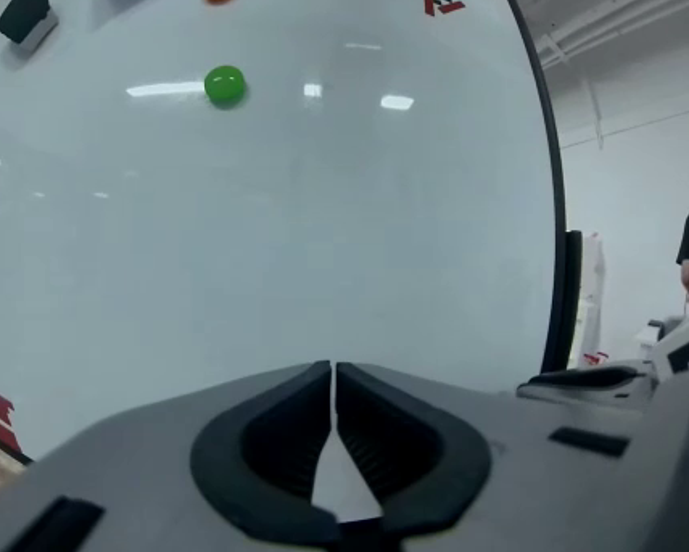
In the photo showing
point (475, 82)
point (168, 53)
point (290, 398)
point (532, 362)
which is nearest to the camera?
point (290, 398)

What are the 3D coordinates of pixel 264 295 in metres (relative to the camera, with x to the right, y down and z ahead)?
(-0.054, 0.014, 0.162)

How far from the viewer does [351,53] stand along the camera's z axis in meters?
0.154

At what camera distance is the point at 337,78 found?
0.508ft

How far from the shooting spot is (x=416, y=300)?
0.187m

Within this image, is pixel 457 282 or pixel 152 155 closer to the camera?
pixel 152 155

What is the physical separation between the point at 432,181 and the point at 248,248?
0.492 feet

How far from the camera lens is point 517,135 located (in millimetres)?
199

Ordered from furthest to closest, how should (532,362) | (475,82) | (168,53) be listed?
(532,362)
(475,82)
(168,53)

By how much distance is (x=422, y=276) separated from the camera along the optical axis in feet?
0.612

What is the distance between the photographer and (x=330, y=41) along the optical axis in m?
0.149

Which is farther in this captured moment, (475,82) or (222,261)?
(475,82)

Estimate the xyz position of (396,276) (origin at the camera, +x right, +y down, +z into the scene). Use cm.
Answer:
(3.9, 0.0, 18.2)

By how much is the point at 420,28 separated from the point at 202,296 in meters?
0.314

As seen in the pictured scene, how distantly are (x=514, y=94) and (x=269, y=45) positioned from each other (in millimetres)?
260

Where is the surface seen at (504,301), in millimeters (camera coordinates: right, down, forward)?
(150, 27, 209)

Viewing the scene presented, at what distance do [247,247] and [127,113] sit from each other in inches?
5.86

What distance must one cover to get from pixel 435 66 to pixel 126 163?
0.278 m

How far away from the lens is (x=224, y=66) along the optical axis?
0.418ft

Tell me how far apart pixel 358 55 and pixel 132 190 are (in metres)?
0.210

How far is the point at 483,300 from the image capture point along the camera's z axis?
0.203 meters

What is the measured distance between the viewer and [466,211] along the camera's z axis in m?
0.190

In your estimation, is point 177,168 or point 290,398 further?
point 177,168
